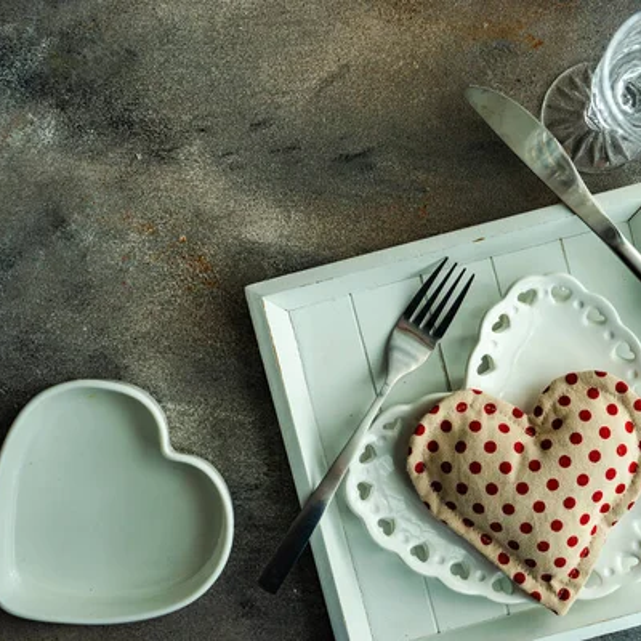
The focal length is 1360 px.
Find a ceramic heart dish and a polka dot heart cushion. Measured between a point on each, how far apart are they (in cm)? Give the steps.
Ceramic heart dish: pixel (521, 377), depth: about 72.5 cm
Polka dot heart cushion: pixel (536, 478), depth: about 69.4 cm
Offset across the image: about 5.0 cm
Depth offset = 72.5 - 69.4 = 3.1 cm
Distance = sqrt(offset across the image^2 + depth offset^2) = sqrt(5.0^2 + 3.1^2) = 5.9 cm
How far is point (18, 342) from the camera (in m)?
0.752
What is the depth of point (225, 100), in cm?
75.2
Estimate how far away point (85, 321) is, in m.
0.751
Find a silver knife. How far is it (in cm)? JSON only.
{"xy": [604, 228], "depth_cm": 71.9}
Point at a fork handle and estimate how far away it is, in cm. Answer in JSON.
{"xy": [316, 503], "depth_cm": 70.7}
